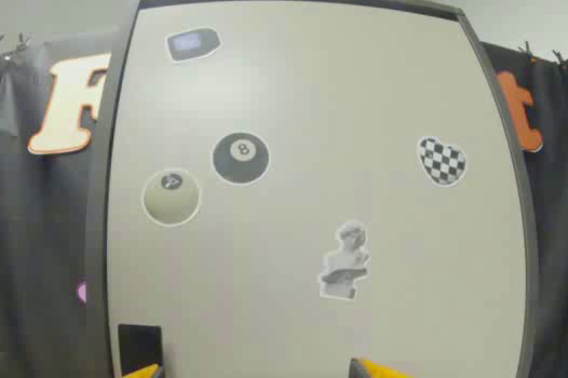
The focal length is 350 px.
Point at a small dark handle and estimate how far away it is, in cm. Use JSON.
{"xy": [139, 349], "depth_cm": 21.0}
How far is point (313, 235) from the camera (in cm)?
24.3
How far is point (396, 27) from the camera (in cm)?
27.6
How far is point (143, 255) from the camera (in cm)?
24.0
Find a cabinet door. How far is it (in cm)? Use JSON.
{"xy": [315, 257], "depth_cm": 24.1}
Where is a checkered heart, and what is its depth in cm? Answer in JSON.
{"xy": [442, 161], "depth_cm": 25.2}
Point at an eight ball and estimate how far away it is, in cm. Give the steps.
Position in the image: (241, 158)
Endpoints: (213, 158), (269, 158)
Size in the image = 269 - 213 = 56 px
Physical size ≈ 4.1 cm
Depth = focal length · physical size / size in the image = 350 · 4.1 / 56 = 25.6 cm
